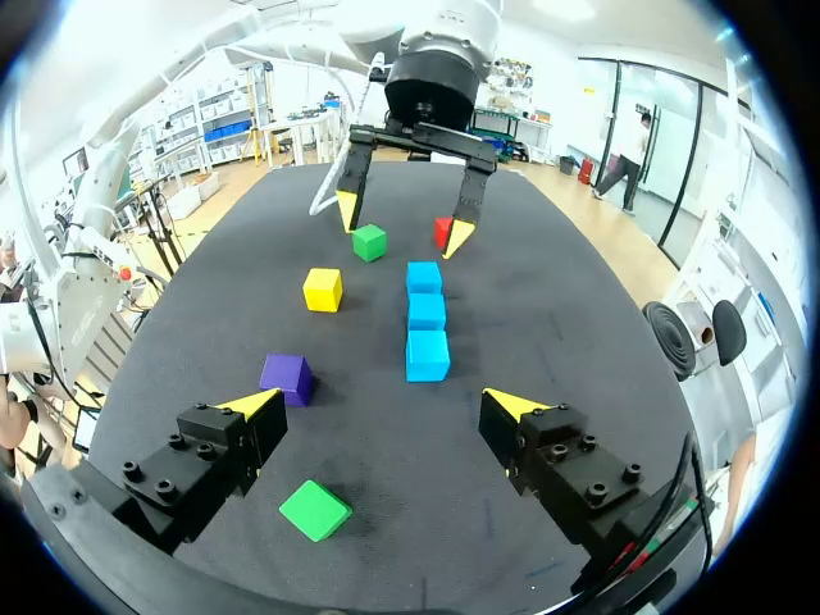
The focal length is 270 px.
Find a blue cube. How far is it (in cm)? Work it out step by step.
Location: (426, 310)
Opposite edges: (409, 311), (445, 311)
Size in the image = 445 - 409 = 36 px
True size ≈ 3.1 cm
Distance = focal length · true size / size in the image = 270 · 3.1 / 36 = 23.2 cm
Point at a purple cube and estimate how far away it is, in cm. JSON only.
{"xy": [286, 372], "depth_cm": 18.0}
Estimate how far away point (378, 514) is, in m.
0.14
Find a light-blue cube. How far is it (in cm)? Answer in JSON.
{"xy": [426, 355], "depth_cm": 19.5}
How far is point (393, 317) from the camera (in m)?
0.26
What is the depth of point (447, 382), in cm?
21.1
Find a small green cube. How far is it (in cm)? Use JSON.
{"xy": [317, 513], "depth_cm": 11.1}
